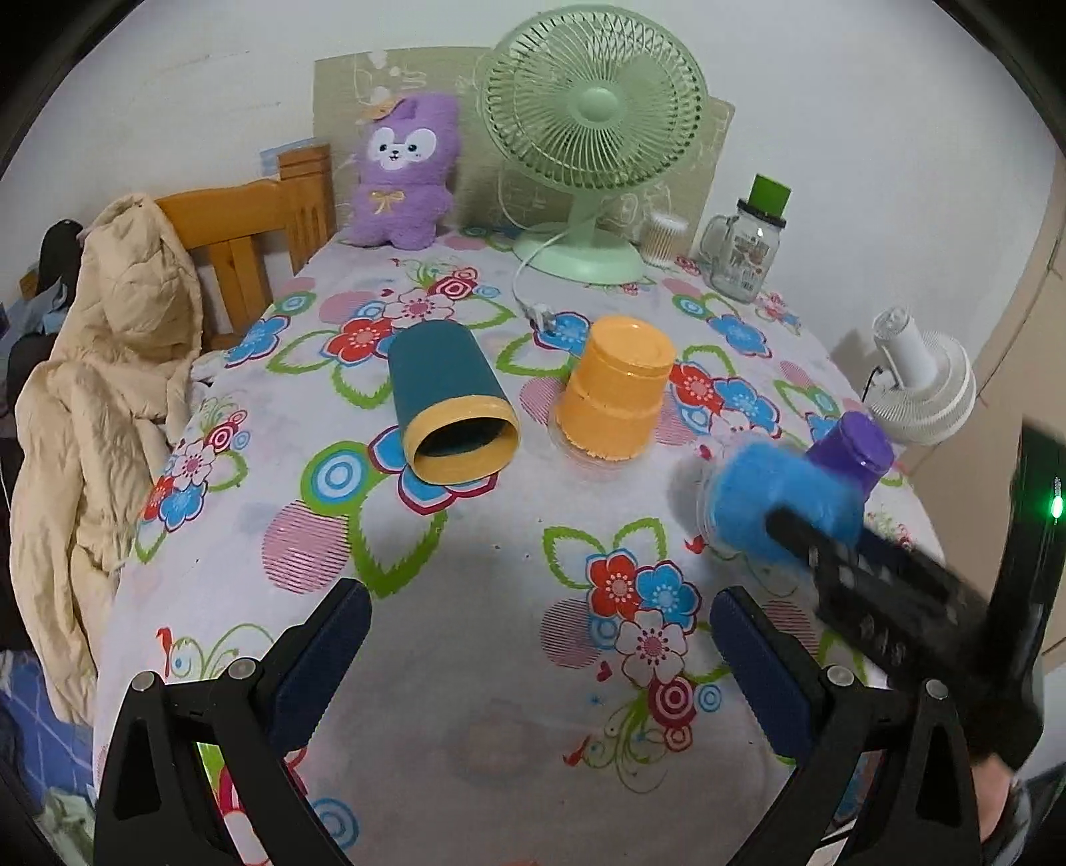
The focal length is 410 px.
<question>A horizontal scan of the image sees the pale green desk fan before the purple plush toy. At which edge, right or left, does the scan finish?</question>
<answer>left</answer>
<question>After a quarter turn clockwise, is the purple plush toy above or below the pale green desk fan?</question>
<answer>above</answer>
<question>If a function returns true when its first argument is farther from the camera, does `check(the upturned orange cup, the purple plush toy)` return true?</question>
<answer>no</answer>
